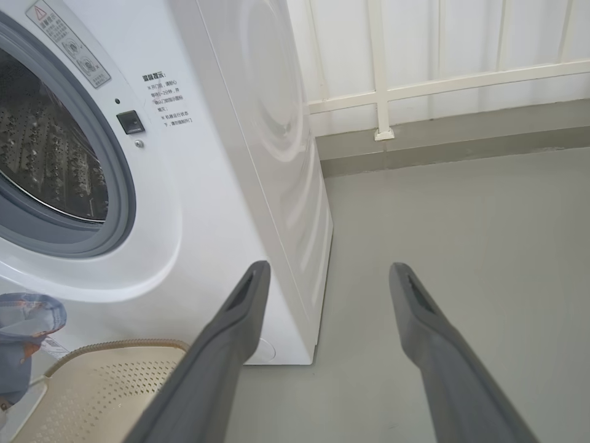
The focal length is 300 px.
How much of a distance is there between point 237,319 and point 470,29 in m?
1.057

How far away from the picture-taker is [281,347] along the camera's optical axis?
1.560ft

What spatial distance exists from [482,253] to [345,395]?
0.400 metres

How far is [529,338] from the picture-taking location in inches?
17.69

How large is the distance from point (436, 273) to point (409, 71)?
0.668 meters

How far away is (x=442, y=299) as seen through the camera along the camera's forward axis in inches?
21.65

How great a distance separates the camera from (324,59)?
960mm

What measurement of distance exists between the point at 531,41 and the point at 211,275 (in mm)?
1006

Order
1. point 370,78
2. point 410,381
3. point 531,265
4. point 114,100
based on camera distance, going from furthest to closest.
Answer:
point 370,78, point 531,265, point 410,381, point 114,100

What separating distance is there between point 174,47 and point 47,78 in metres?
0.137

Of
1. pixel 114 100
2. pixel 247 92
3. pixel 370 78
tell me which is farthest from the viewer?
pixel 370 78

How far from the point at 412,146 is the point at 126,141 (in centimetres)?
83.4

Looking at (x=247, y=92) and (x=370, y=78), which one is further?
(x=370, y=78)

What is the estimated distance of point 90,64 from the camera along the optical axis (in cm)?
28.2

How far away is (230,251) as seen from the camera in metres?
0.368

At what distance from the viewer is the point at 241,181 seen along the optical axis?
322mm

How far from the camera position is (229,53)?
309 mm

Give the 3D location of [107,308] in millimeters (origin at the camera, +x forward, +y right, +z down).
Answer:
(489, -284, 132)

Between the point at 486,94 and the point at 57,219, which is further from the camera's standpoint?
the point at 486,94

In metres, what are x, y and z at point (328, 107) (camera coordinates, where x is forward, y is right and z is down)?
(1.005, 0.111, -0.375)

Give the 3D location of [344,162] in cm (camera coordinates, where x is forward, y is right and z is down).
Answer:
(100.2, 16.3, -19.5)

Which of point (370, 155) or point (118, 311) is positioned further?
point (370, 155)

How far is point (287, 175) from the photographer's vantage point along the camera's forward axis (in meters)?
0.461
